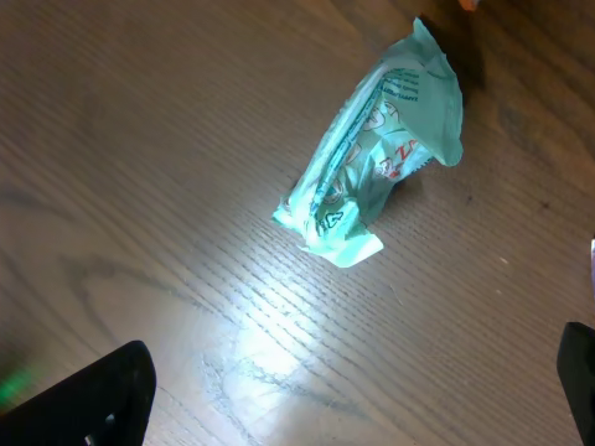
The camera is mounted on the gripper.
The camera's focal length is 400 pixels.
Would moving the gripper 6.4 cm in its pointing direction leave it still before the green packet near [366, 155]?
Yes
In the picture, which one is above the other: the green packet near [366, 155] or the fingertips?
The green packet near [366, 155]
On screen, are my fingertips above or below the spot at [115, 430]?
Above
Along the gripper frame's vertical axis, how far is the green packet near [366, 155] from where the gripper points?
Up 2.2 cm
